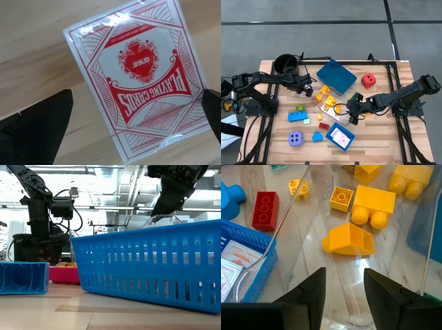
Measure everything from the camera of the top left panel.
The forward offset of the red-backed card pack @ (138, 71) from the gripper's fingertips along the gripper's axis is 1.5 centimeters.
